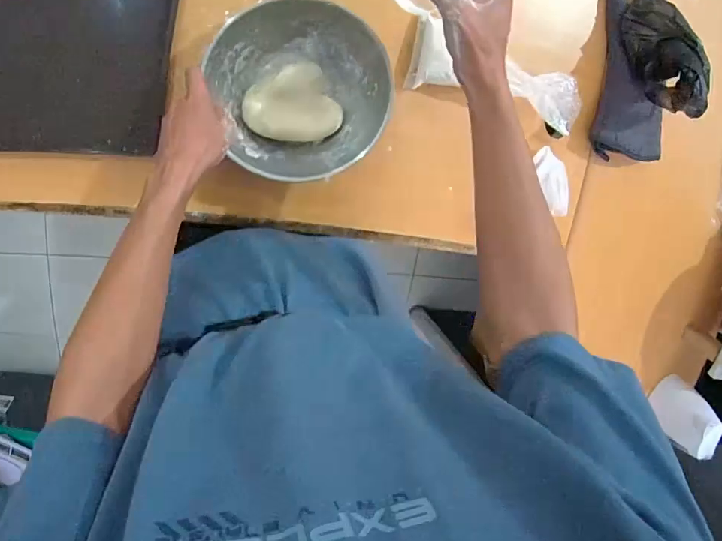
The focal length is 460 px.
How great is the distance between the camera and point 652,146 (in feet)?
2.266

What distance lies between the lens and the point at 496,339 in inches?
14.28

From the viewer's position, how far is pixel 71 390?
0.293 m

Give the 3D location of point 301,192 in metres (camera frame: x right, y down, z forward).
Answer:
(-0.079, -0.106, 0.615)

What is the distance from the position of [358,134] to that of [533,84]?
264mm

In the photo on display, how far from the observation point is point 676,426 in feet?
2.870

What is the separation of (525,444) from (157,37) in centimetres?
57.5

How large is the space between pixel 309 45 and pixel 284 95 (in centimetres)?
8.1

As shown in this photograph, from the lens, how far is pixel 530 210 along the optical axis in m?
0.371

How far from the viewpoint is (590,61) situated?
24.59 inches

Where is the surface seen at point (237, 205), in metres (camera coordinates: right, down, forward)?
(-0.164, -0.088, 0.601)

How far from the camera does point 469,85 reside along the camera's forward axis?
1.311 feet

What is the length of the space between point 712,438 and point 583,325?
501mm

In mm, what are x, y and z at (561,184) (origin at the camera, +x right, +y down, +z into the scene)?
(317, -138, 671)

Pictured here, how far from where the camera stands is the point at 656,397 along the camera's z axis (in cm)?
89.7

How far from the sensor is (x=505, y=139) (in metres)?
0.381
